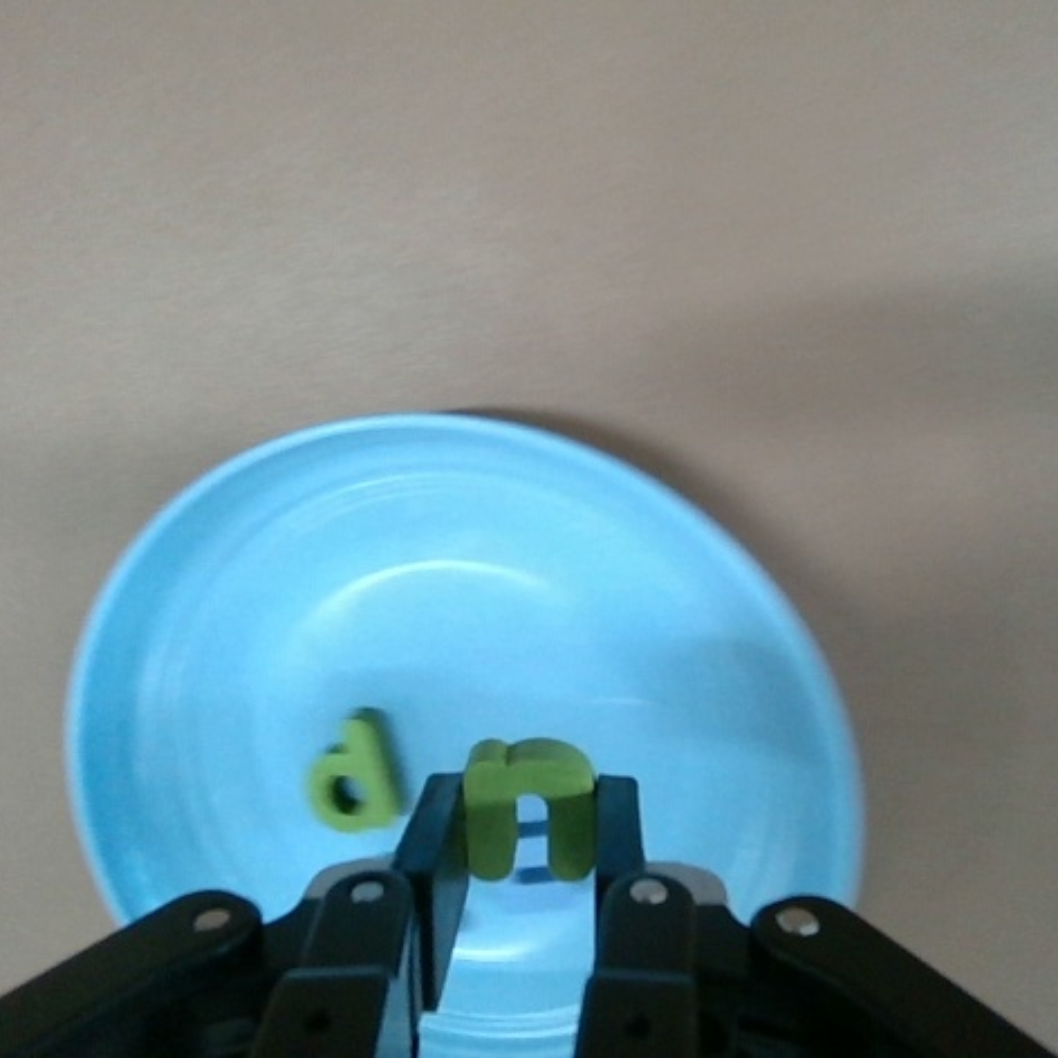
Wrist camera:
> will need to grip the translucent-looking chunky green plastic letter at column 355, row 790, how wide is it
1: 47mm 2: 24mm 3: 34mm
2
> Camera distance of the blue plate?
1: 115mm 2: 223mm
2
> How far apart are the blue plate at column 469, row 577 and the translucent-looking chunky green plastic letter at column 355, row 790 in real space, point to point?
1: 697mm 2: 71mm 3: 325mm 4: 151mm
2
